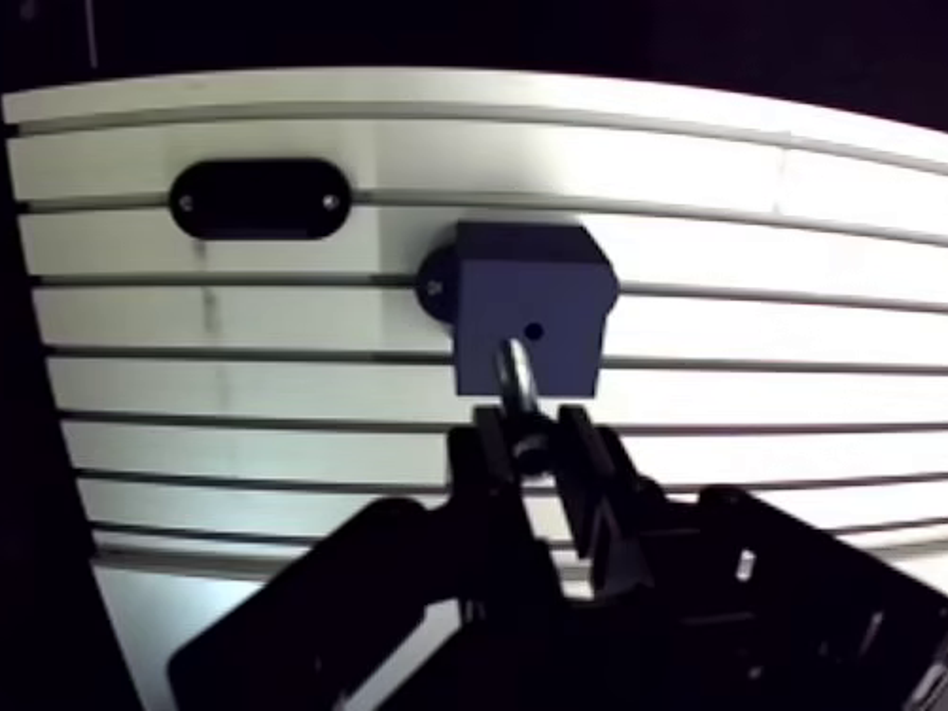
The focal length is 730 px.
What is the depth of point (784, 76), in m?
0.357
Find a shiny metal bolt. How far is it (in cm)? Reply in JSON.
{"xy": [519, 373], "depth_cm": 19.4}
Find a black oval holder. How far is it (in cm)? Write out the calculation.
Location: (260, 197)
Endpoints: (259, 159), (259, 239)
Span in pixels = 239 - 159 = 80 px
Real span ~ 4.5 cm
Depth = focal length * real span / span in pixels = 730 * 4.5 / 80 = 41.1 cm
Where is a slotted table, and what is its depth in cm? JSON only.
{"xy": [228, 388], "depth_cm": 45.8}
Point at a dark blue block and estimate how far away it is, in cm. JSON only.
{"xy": [536, 303], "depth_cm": 35.0}
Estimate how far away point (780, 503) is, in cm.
49.2
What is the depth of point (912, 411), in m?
0.454
